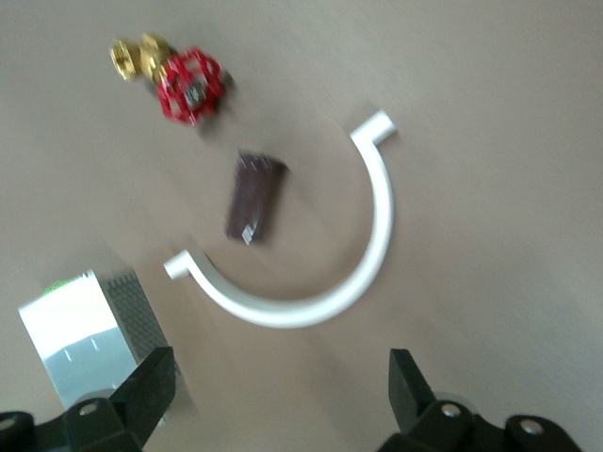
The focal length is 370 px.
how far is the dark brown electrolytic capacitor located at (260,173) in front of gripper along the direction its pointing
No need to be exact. It's 10 centimetres.
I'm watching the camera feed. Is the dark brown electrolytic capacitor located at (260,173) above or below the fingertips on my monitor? In the photo, the dark brown electrolytic capacitor located at (260,173) is above the fingertips.
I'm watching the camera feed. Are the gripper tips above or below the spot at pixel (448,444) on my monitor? The gripper tips appear above the spot at pixel (448,444) in the picture.
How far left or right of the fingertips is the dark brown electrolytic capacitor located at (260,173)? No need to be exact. Should be 2 centimetres left.
